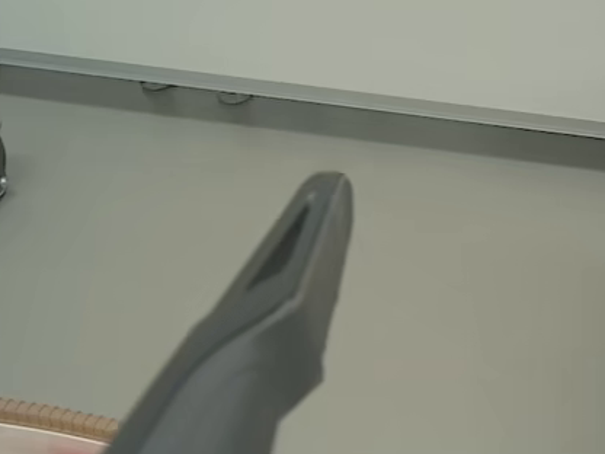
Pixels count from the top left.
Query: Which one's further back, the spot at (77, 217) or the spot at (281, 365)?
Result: the spot at (77, 217)
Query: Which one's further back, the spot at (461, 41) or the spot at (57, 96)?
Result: the spot at (57, 96)
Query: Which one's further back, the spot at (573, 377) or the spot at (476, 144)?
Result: the spot at (476, 144)
